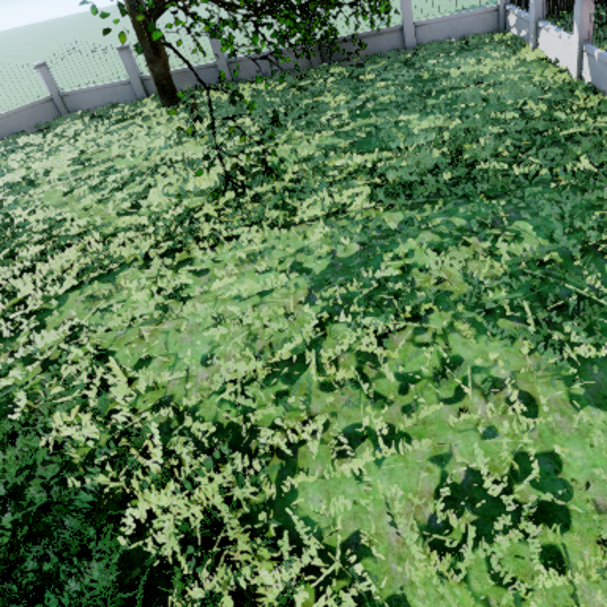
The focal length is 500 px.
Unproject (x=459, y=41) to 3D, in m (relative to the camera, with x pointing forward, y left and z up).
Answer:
(17.63, -5.93, 9.94)

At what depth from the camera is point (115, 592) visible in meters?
5.57

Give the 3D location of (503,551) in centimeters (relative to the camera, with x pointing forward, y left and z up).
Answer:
(512, -198, -238)

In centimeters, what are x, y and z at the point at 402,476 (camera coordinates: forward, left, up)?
(594, -115, -193)

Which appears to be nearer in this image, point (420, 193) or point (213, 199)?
point (420, 193)

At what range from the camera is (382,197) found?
33.6 ft

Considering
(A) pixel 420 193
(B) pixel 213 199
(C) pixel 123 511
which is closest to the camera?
(C) pixel 123 511

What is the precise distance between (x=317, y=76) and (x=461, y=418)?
15.7m

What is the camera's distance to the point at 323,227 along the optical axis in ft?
33.3

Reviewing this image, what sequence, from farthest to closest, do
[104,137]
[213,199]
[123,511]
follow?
[104,137] > [213,199] > [123,511]

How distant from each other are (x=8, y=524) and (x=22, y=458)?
3.19 ft

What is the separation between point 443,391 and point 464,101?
9.79 m

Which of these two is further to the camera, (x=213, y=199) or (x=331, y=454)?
(x=213, y=199)

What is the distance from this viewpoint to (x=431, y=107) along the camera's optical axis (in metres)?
13.5

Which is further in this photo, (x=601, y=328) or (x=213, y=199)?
(x=213, y=199)

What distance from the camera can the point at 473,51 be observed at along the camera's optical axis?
16.3 meters

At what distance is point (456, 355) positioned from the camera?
272 inches

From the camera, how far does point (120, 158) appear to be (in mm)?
16275

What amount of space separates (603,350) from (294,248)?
5569 mm

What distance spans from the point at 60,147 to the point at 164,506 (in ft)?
52.3

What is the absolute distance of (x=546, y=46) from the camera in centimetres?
1435

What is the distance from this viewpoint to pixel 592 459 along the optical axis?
5.46 m

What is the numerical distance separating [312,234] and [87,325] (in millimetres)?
4446
